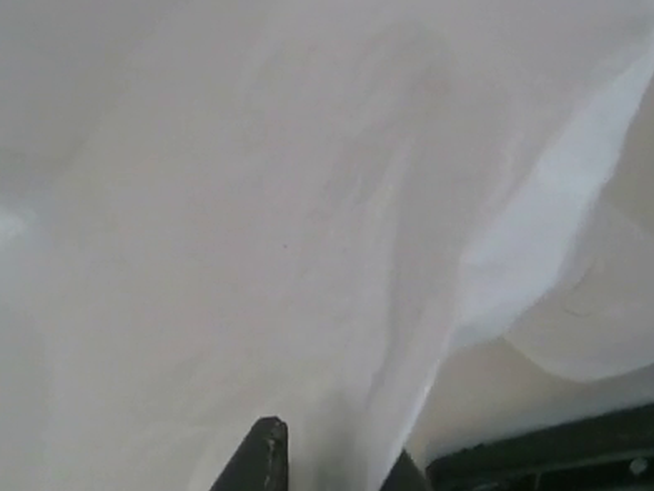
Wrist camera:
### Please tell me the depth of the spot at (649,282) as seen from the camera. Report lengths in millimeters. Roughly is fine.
254 millimetres.

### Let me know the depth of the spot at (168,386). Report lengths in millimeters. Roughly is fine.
238 millimetres.

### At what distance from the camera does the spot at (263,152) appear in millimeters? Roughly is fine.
262 millimetres.

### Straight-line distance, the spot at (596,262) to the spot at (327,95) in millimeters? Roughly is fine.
126 millimetres.

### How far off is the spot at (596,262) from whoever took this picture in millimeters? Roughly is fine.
255 millimetres.

